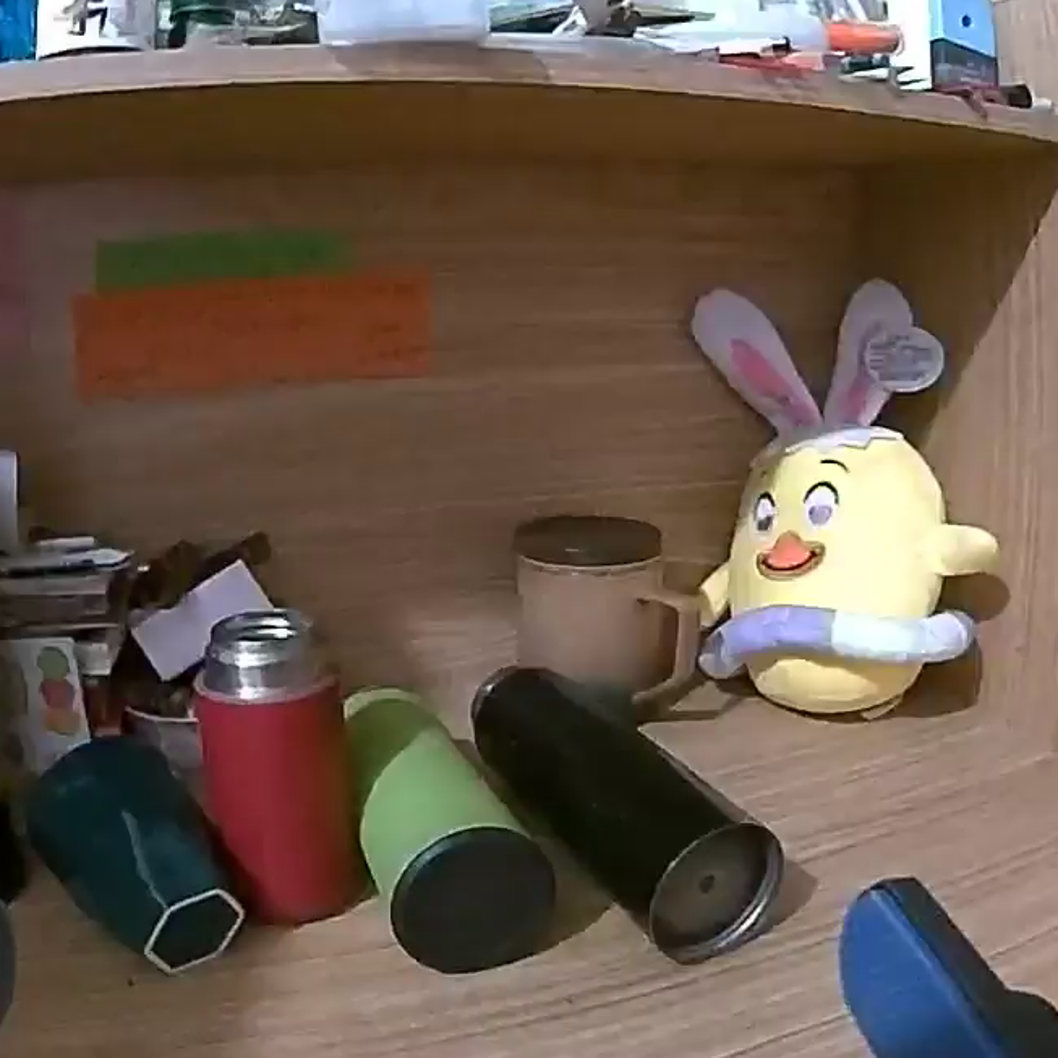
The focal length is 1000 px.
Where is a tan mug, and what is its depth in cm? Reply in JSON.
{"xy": [605, 621], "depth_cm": 56.7}
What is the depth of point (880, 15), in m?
0.500
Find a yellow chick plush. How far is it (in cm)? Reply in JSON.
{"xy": [820, 600], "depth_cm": 54.6}
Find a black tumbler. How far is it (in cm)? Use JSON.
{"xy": [632, 812], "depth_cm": 39.5}
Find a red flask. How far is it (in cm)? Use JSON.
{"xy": [271, 723], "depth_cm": 38.6}
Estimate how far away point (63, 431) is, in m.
0.554
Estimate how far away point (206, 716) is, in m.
0.393
